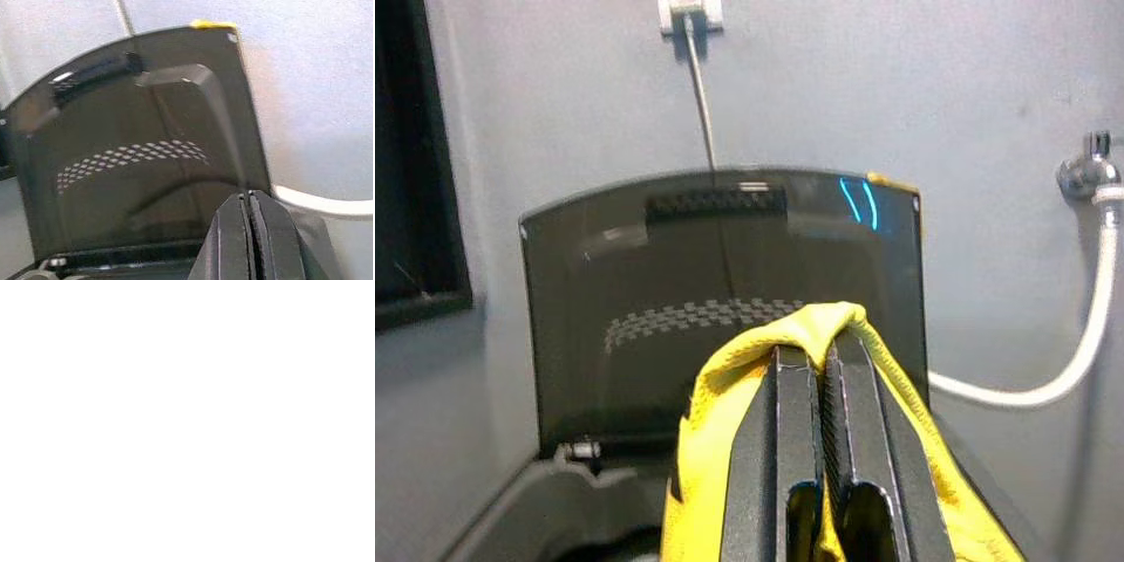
Q1. What's the depth of the spot at pixel (80, 30) in this frame? (in centimeters)
A1. 74.6 cm

Q2. please estimate depth for the raised lid at (146, 159)
(in centimeters)
A2. 52.6 cm

Q3. How far away from the viewer does the spot at pixel (240, 69) sit? (in centimeters)
A3. 43.9 cm

Q4. Now find how far the spot at pixel (372, 38) is from the raised lid at (146, 159). (in centimeters)
A4. 33.8 cm

